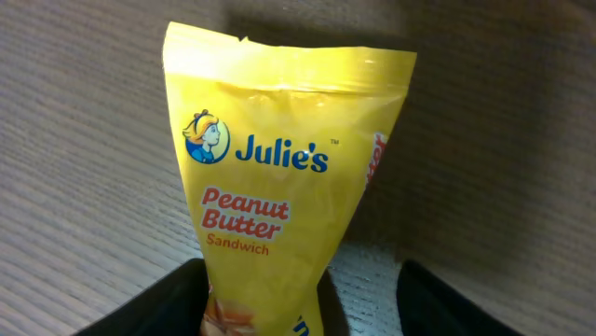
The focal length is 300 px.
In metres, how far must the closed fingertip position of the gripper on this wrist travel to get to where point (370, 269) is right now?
0.027

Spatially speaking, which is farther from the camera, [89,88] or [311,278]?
[89,88]

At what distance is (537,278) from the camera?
98 millimetres

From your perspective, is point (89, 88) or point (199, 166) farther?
point (89, 88)

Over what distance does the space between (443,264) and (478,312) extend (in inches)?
1.62

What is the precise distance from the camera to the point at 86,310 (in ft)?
0.411

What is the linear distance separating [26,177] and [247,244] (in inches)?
4.38

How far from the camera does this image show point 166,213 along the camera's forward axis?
4.51 inches

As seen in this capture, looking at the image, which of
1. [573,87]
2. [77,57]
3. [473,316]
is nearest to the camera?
[473,316]

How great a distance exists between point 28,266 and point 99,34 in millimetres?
101

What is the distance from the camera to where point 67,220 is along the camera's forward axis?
12.2 cm

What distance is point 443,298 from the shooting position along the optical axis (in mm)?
68

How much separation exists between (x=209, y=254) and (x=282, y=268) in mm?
18

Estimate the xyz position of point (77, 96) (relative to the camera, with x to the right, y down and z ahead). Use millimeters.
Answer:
(-85, -27, 115)

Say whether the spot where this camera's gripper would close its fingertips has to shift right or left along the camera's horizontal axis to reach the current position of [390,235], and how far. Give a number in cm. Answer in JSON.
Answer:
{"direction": "right", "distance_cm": 3.2}

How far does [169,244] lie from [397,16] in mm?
114

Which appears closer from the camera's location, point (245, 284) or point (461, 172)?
point (245, 284)

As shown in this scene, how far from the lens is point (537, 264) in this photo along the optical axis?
0.097 metres

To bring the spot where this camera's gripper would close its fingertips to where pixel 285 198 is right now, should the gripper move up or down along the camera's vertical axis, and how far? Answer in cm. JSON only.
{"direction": "up", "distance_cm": 2.6}

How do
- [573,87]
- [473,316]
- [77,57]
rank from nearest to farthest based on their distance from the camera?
[473,316], [573,87], [77,57]

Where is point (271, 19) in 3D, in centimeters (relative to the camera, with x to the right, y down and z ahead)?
(-1.0, -5.0, 10.1)

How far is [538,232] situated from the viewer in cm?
9.6

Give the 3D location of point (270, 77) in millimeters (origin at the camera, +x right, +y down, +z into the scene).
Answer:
(-8, -23, 76)

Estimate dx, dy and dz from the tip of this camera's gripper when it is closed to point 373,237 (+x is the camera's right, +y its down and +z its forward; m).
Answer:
(0.026, -0.010, 0.009)

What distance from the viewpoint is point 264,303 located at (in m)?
0.074

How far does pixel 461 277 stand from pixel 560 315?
0.033 meters

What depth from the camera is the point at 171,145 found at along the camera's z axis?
4.37 inches
